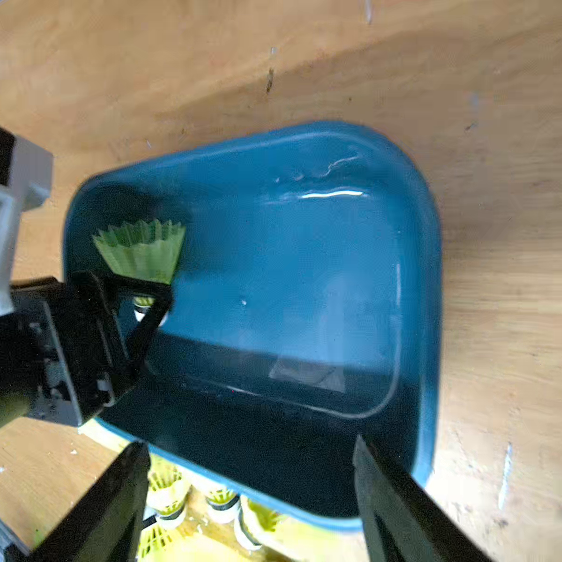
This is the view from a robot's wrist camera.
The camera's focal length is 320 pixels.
[request] i need the depth for the shuttlecock at [140, 248]
[reply] 22.7 centimetres
[request] distance left right from fingers to the shuttlecock at [140, 248]?
[reply] left: 7.4 centimetres
[request] In the picture from the camera on the wrist, what's the up/down difference between the shuttlecock at [140, 248] and the gripper's direction line?
[reply] up: 0.5 centimetres
